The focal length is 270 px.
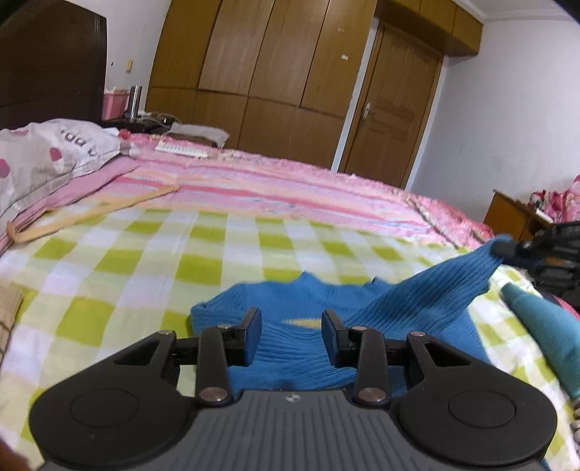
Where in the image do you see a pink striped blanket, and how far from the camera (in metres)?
(290, 188), 0.784 metres

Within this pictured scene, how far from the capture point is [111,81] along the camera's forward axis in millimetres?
1110

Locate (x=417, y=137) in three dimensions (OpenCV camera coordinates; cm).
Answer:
(150.0, -135.4, 277.3)

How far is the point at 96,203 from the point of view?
0.44 meters

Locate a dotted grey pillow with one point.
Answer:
(44, 159)

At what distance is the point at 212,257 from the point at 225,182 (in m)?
0.41

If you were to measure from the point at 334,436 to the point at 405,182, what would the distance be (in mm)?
3410

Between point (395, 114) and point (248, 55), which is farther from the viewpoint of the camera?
point (395, 114)

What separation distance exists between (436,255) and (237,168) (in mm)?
655

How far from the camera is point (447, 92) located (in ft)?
7.81

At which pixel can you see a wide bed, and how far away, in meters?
(203, 254), 0.360 meters

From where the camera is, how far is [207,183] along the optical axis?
26.41 inches

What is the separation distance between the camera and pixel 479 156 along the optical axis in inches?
79.07

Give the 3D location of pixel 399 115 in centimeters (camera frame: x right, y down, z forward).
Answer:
(121.4, -153.0, 260.2)

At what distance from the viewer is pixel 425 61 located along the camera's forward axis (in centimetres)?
227.6

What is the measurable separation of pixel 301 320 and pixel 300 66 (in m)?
2.19

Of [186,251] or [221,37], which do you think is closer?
[186,251]

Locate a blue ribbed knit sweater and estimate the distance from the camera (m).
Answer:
(290, 326), 0.250 m

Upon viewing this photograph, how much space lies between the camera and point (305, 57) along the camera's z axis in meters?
1.77

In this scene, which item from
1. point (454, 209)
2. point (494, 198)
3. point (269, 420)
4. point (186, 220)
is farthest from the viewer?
point (494, 198)

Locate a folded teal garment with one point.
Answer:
(544, 333)

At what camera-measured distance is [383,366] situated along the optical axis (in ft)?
0.24
